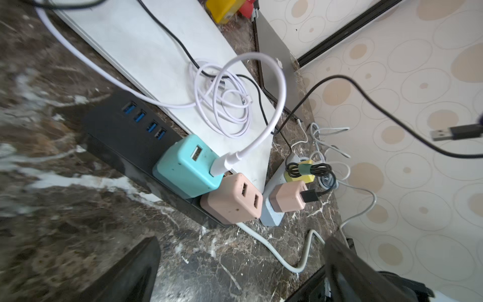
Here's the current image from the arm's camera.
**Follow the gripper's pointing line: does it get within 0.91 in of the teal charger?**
no

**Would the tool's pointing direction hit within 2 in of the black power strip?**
no

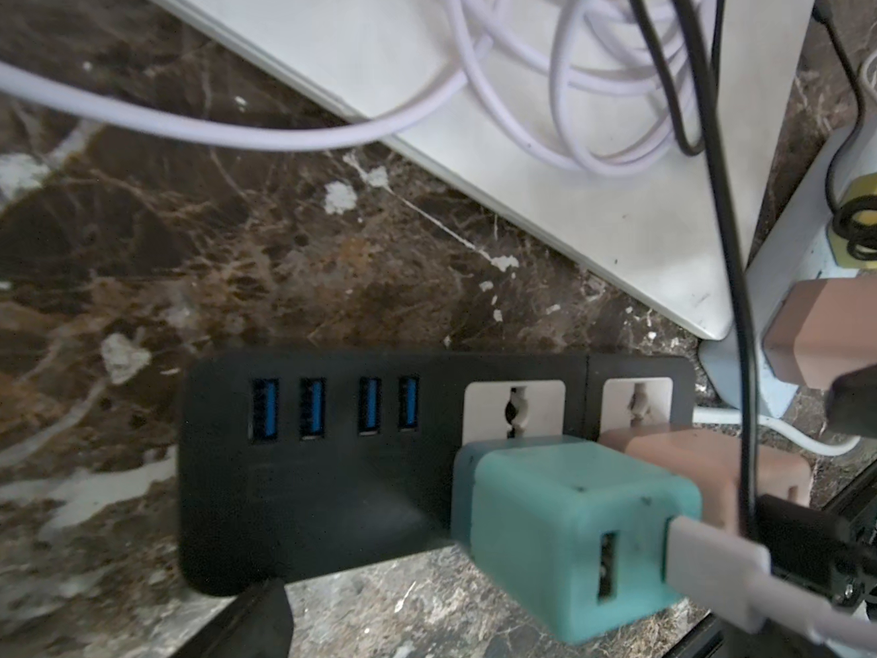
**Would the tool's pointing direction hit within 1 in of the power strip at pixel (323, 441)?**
no

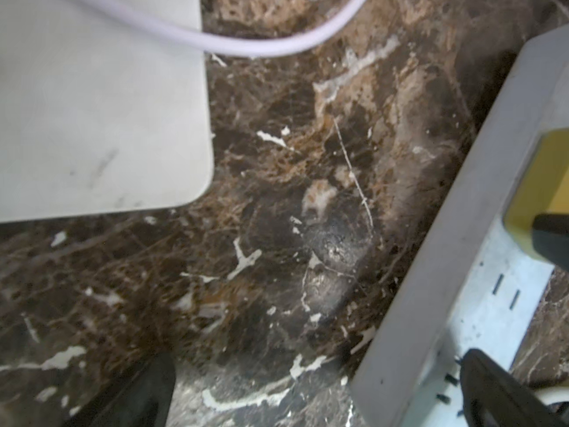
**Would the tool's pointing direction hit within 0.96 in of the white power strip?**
no

